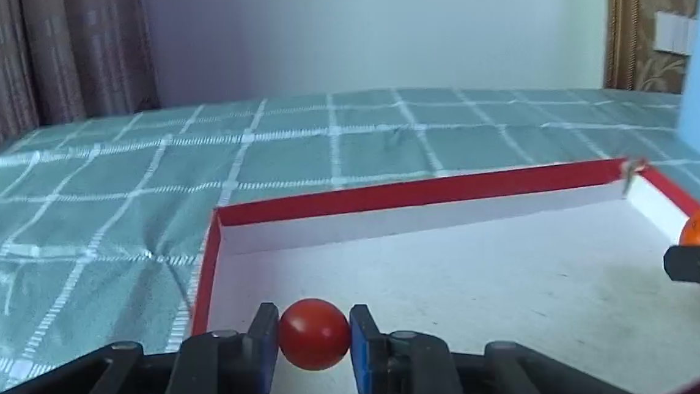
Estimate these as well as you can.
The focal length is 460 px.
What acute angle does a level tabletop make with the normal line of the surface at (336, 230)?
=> 21°.
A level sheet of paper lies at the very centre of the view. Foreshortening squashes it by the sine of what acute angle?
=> 28°.
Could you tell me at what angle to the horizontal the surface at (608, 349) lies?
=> 0°.
